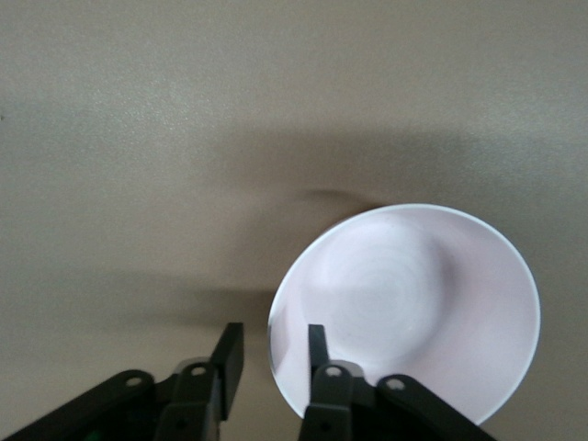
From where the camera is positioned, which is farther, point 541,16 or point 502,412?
point 502,412

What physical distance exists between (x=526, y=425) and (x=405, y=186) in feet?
0.563

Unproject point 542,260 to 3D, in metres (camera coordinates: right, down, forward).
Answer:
(0.137, 0.020, 0.196)

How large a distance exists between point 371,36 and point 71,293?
0.660 ft

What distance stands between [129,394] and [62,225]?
0.113 m

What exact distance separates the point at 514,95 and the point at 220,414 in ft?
0.647

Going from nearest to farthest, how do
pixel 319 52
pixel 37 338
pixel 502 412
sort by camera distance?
pixel 319 52, pixel 37 338, pixel 502 412

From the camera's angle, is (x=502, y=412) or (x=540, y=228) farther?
(x=502, y=412)

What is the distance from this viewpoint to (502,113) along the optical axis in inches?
7.03

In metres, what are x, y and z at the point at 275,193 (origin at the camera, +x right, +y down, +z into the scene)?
(-0.011, -0.016, 0.181)

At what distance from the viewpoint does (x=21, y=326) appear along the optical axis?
190 millimetres

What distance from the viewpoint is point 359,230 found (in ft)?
0.591

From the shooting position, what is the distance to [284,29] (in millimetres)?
166

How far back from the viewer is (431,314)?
0.193 m

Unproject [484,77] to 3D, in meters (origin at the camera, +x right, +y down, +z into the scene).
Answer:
(0.093, -0.073, 0.174)

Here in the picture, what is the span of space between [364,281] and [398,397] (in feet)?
0.283

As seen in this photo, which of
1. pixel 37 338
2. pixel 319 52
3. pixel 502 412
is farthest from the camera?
pixel 502 412

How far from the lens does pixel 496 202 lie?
0.188 m

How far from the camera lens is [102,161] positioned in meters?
0.174

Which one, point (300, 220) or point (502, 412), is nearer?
point (300, 220)

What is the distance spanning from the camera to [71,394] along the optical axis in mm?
200

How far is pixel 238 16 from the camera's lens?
16.4 cm

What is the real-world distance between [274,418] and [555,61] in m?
0.243
